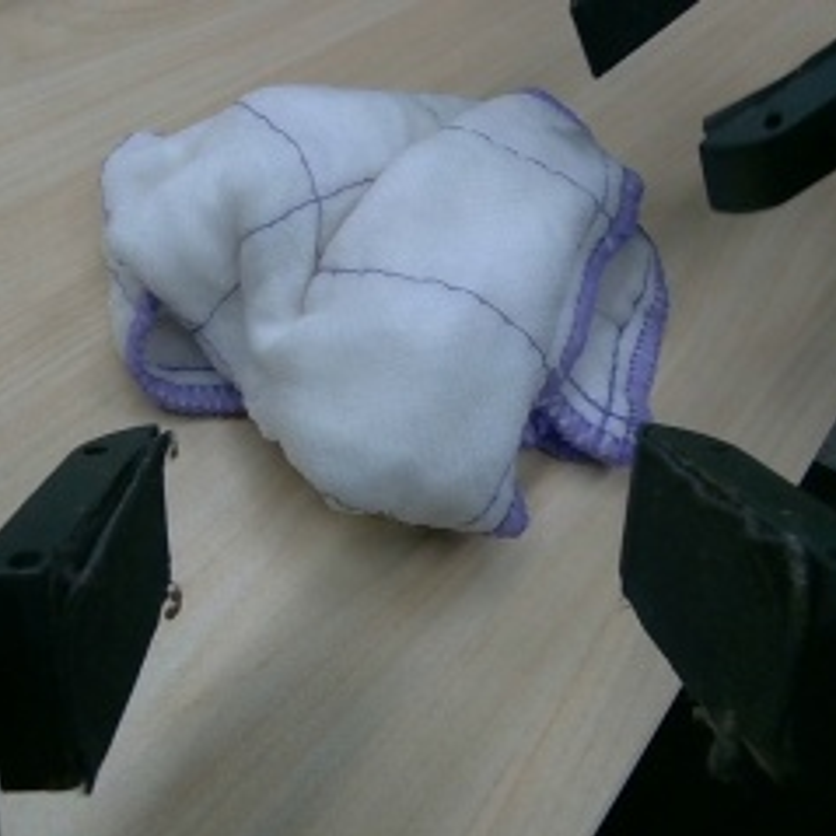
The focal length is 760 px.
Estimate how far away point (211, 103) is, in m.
0.229
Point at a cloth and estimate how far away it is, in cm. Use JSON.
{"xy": [383, 260], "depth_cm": 14.0}
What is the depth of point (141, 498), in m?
0.088
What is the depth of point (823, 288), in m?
0.218
